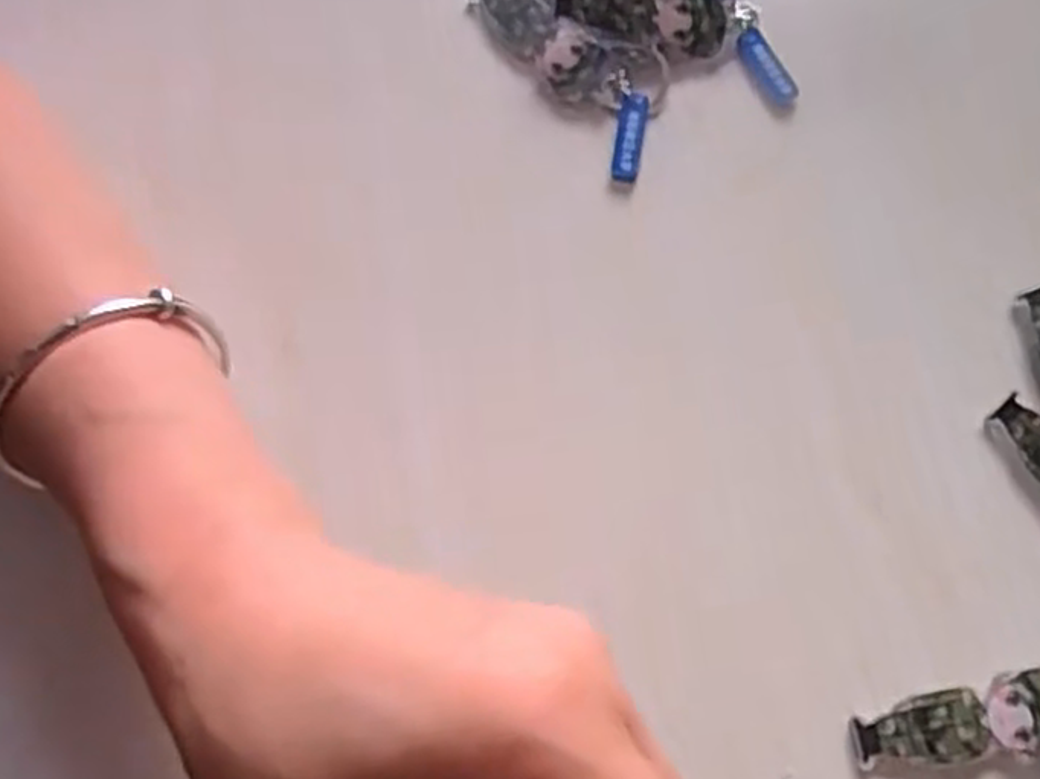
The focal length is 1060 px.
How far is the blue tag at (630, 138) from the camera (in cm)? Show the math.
Edges: (637, 90), (619, 187)
Real size ≈ 3.2 cm
Apparent size = √((637 - 619)² + (187 - 90)²) = 99 px
Distance = focal length × real size / apparent size = 1060 × 3.2 / 99 = 34.3 cm
